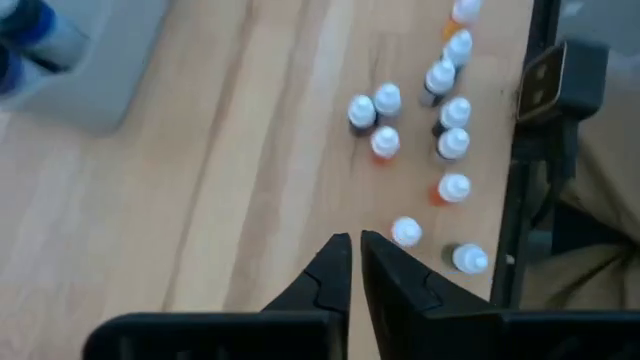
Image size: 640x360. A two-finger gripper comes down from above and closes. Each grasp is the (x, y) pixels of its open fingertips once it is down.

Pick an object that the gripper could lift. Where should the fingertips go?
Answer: [[401, 257], [404, 203]]

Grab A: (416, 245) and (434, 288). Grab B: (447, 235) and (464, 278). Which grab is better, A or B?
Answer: B

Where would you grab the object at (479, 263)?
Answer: [[450, 284], [463, 227]]

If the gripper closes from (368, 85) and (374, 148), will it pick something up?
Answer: No

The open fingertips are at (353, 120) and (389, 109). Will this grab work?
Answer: No

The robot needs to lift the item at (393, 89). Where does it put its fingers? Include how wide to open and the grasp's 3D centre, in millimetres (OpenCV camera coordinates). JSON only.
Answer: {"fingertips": [[340, 126], [403, 106]], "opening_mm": 48, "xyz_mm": [36, -50, 239]}

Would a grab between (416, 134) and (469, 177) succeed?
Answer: No

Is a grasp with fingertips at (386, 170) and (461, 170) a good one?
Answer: No

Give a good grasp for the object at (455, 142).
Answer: [[406, 156], [482, 156]]

